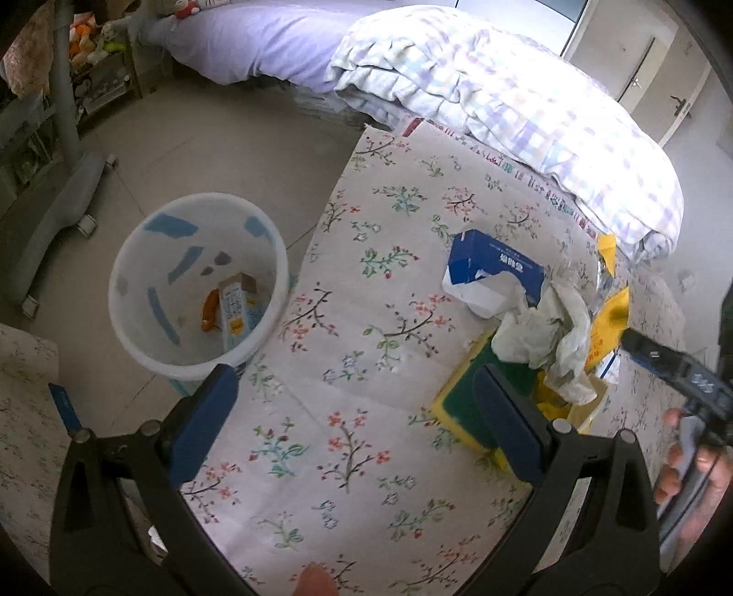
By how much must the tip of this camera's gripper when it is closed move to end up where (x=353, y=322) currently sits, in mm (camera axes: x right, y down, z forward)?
(-1, -9, 85)

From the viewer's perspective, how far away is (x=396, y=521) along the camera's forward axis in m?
0.152

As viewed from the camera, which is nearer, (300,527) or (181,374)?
(300,527)

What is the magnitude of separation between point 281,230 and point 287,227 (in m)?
0.014

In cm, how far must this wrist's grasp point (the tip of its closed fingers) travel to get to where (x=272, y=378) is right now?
8.7

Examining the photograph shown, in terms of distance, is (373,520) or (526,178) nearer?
(373,520)

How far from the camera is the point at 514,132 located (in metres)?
0.310

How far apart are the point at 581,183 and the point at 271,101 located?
1026mm

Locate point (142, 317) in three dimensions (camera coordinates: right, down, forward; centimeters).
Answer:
(-23.2, 3.1, 24.3)

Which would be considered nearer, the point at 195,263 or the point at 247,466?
the point at 247,466

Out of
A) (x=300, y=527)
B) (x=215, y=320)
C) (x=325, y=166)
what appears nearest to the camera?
(x=300, y=527)

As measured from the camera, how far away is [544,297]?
0.173 meters

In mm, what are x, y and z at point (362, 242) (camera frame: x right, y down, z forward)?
(6, -41, 249)

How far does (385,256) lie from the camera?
0.247 m

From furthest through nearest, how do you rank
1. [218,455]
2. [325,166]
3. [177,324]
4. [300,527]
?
1. [325,166]
2. [177,324]
3. [218,455]
4. [300,527]

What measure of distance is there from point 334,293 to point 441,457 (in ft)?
0.509

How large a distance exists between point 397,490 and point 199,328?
13.02 inches

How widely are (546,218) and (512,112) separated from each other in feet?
0.530

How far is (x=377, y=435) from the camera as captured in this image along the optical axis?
18.1cm

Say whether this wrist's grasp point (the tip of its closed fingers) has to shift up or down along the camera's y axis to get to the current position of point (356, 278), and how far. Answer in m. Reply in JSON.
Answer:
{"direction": "up", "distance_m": 0.044}

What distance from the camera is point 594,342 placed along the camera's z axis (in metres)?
0.184

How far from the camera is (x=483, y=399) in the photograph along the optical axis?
3.78 inches

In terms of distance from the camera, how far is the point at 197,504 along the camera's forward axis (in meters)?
0.137

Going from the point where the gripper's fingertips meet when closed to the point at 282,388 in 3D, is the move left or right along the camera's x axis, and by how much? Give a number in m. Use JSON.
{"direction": "left", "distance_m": 0.051}

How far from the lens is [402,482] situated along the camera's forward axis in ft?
0.549

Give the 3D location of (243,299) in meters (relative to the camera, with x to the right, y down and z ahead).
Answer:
(-0.146, 0.014, 0.350)

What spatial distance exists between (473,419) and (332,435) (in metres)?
0.098
